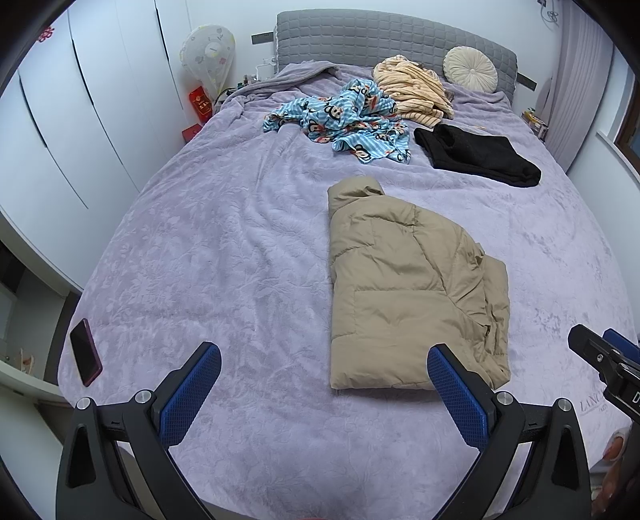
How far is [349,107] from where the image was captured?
0.651 metres

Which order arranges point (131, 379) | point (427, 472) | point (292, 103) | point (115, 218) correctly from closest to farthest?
point (427, 472) → point (131, 379) → point (292, 103) → point (115, 218)

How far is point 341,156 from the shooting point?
25.56 inches

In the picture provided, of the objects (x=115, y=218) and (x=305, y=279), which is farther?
(x=115, y=218)

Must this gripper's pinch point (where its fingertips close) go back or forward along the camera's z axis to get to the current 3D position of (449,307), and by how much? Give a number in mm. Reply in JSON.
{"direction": "forward", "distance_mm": 179}

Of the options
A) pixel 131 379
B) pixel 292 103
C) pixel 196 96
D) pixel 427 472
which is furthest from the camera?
pixel 196 96

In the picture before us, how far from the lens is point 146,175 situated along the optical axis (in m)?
1.331

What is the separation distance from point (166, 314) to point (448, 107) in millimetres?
1257

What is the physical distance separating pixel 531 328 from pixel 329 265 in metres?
0.461

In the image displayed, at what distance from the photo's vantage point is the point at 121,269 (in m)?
0.464

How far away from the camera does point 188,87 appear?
1401 millimetres

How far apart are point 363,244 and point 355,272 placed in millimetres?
50

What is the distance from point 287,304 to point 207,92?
204.6cm

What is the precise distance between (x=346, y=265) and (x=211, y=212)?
376 millimetres

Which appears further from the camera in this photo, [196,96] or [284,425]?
[196,96]

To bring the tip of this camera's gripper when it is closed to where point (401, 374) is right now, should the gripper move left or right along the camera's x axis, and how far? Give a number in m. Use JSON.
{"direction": "right", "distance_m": 0.098}

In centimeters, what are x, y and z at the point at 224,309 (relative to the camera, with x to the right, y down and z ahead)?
(-17.7, 6.5, 42.6)

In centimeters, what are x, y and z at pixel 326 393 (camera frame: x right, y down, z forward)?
(0.8, 17.8, 33.8)

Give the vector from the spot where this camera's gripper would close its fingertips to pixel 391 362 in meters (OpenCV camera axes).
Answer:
(0.086, 0.073, 0.148)

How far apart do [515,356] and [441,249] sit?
281mm

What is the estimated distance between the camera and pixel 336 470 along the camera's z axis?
26.3 centimetres

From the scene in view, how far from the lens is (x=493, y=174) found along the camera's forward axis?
627 mm

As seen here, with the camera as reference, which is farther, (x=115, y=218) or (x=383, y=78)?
(x=115, y=218)

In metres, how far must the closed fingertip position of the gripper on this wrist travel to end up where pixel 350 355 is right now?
0.187

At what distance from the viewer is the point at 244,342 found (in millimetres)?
388

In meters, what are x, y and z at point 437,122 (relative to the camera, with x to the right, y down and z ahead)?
(0.480, -0.626, 0.805)

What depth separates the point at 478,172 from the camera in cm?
62.8
